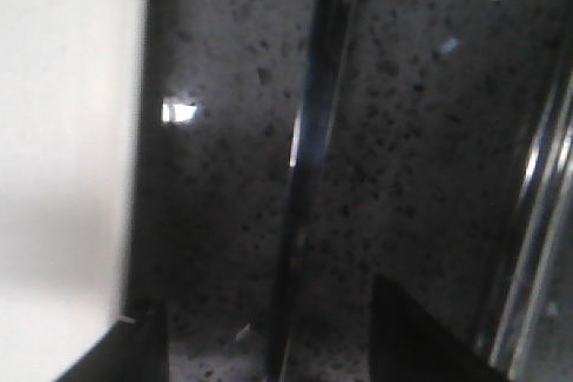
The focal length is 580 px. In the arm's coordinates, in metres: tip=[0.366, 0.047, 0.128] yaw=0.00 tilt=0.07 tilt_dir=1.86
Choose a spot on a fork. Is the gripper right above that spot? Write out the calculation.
Fork: pixel (301, 207)
Spot straight below the gripper: (276, 302)
Offset right in the picture ≈ 0.005 m
Offset up in the picture ≈ 0.023 m
Picture right, in the arm's axes = (cos(yaw), sin(yaw)) = (cos(0.00), sin(0.00)) = (1.000, 0.000)
Picture up, in the arm's axes = (-sin(yaw), cos(yaw)) = (0.000, 1.000)
Move = offset right × picture right + offset up × picture up = 0.005 × (1.000, 0.000) + 0.023 × (0.000, 1.000) = (0.005, 0.023) m
New position = tip + move = (0.366, 0.047) + (0.005, 0.023) = (0.371, 0.070) m
Length of the move = √(0.005² + 0.023²) = 0.024 m
Lined up (within 0.02 m)? 0.024 ≥ 0.02, so no
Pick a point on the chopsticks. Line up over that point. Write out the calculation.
Chopsticks: pixel (553, 172)
Spot straight below the gripper: (276, 302)
Offset right in the picture ≈ 0.058 m
Offset up in the picture ≈ 0.030 m
Picture right, in the arm's axes = (cos(yaw), sin(yaw)) = (cos(0.00), sin(0.00)) = (1.000, 0.000)
Picture up, in the arm's axes = (-sin(yaw), cos(yaw)) = (0.000, 1.000)
Move = offset right × picture right + offset up × picture up = 0.058 × (1.000, 0.000) + 0.030 × (0.000, 1.000) = (0.058, 0.030) m
New position = tip + move = (0.366, 0.047) + (0.058, 0.030) = (0.424, 0.077) m
Length of the move = √(0.058² + 0.030²) = 0.065 m
Lined up before moving (within 0.02 m)? 0.065 ≥ 0.02, so no
